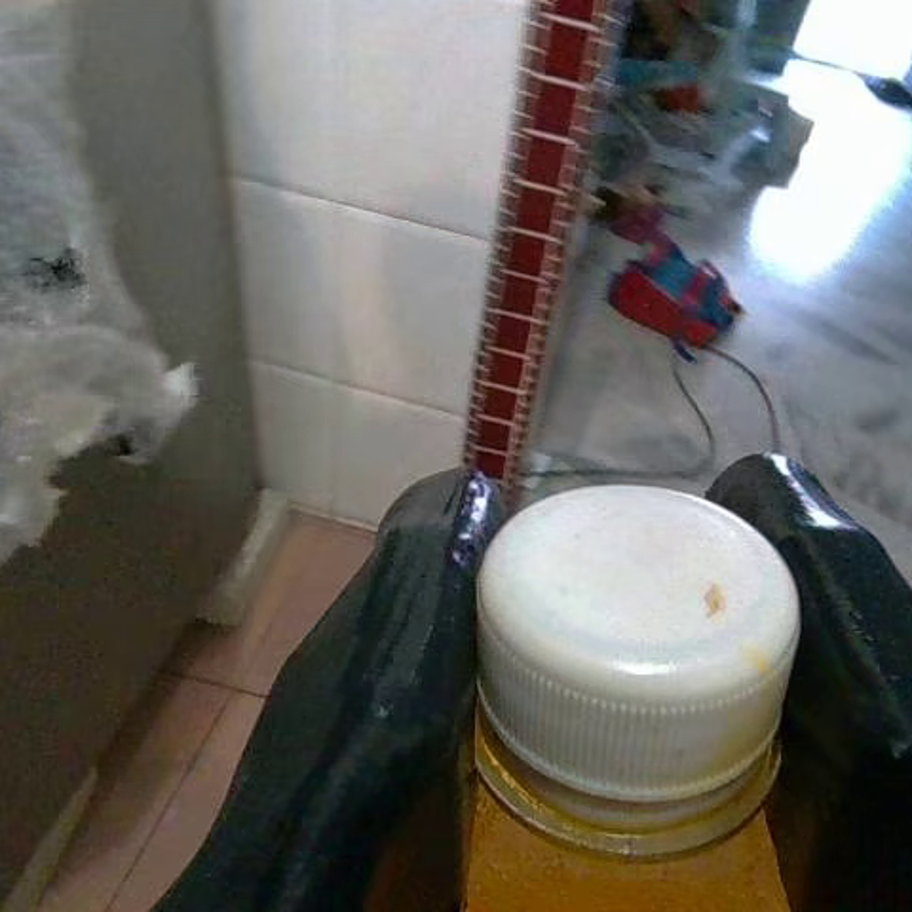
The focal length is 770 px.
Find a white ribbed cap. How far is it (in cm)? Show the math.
Position in the image: (641, 608)
Edge pixels: (479, 644), (795, 644)
Apparent size = 795 - 479 = 316 px
Real size ~ 2.7 cm
Distance from the camera = focal length * real size / apparent size = 770 * 2.7 / 316 = 6.6 cm
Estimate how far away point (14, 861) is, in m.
0.661
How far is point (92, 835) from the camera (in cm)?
78.0
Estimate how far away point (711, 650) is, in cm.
6.1
